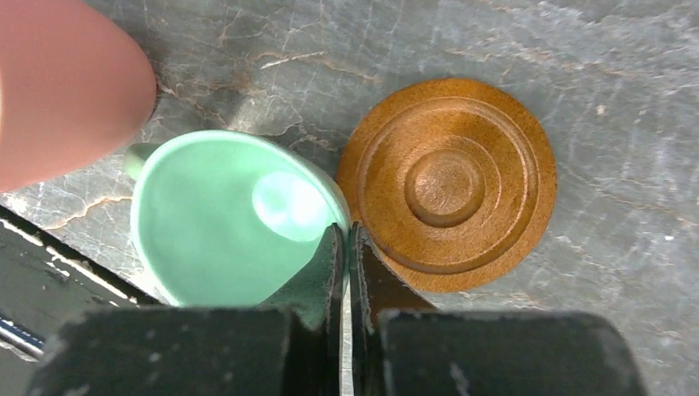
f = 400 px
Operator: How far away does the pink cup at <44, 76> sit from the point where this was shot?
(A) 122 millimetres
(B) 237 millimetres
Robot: (A) 122 millimetres
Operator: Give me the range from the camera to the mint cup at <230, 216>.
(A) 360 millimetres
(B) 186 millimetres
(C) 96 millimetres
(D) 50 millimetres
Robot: (B) 186 millimetres
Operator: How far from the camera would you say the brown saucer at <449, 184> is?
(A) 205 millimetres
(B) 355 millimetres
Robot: (A) 205 millimetres
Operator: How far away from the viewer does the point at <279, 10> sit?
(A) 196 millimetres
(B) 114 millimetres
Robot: (A) 196 millimetres
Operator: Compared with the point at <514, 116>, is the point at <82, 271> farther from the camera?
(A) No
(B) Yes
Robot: (B) Yes
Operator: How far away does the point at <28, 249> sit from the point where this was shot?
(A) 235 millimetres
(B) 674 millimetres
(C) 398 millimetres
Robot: (A) 235 millimetres
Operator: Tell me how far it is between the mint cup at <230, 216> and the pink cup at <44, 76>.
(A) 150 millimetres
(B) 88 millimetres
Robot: (B) 88 millimetres
